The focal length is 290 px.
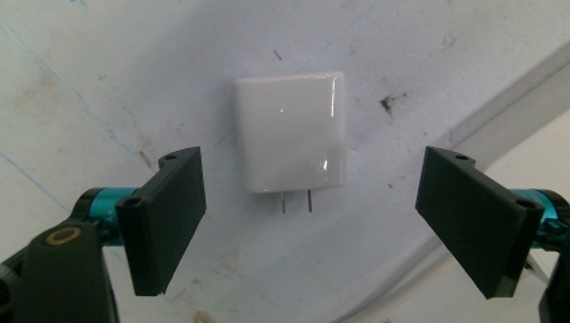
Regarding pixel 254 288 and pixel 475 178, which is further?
pixel 254 288

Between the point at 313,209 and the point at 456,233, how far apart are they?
0.249ft

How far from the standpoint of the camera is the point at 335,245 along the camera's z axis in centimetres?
15.9

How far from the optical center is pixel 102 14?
133 millimetres

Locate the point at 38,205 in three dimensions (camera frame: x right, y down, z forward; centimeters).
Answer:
(-13.4, 2.4, 15.7)

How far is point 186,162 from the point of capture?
0.312ft

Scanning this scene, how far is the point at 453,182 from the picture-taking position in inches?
3.52

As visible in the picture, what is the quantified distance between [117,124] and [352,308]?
0.537 ft

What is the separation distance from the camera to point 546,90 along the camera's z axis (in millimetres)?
135

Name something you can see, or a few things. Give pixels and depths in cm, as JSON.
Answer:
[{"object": "small white plug adapter", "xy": [289, 132], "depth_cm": 11.5}]

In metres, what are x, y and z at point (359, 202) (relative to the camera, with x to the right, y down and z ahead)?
(0.039, 0.021, 0.153)

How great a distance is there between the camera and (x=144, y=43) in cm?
13.6

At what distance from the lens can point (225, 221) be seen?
0.157 metres

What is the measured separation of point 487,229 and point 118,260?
176 mm

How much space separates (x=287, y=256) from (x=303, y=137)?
77mm

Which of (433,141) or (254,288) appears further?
(254,288)

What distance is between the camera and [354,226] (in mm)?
156

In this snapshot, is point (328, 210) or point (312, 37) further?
point (328, 210)
